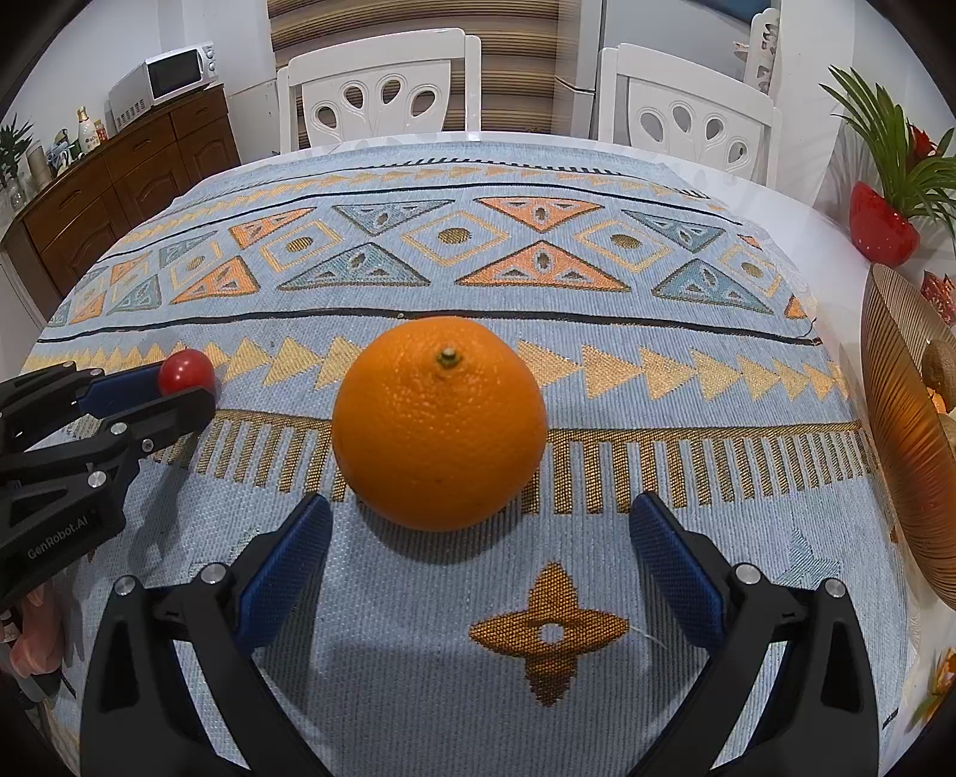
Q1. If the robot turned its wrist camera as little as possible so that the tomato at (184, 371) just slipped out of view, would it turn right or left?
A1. right

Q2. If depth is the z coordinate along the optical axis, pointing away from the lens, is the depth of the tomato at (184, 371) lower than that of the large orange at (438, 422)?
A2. no

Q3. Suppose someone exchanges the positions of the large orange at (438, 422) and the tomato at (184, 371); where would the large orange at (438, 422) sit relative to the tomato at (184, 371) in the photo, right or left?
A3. left

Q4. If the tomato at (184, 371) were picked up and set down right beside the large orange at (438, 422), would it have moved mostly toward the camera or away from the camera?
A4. toward the camera

